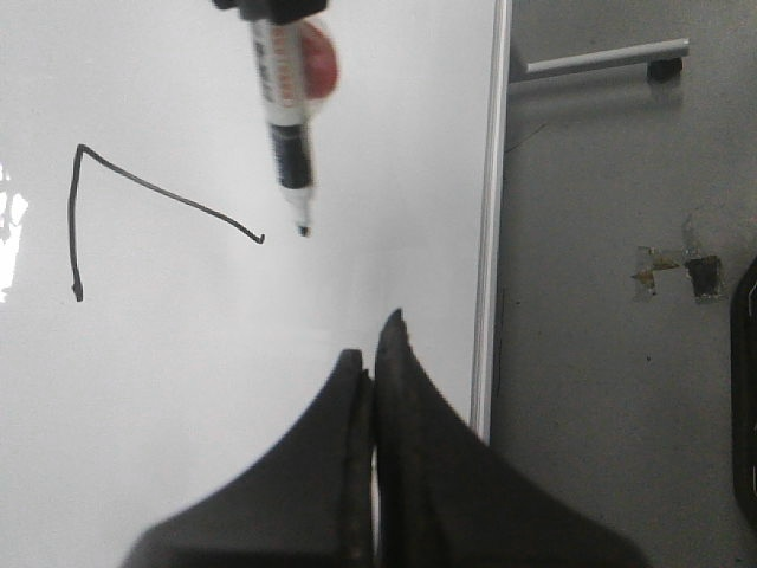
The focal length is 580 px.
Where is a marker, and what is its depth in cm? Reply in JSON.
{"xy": [277, 44], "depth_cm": 19.0}
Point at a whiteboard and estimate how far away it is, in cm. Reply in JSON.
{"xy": [146, 391], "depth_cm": 31.0}
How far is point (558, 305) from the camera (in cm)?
110.9
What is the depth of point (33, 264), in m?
0.303
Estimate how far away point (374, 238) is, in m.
0.373
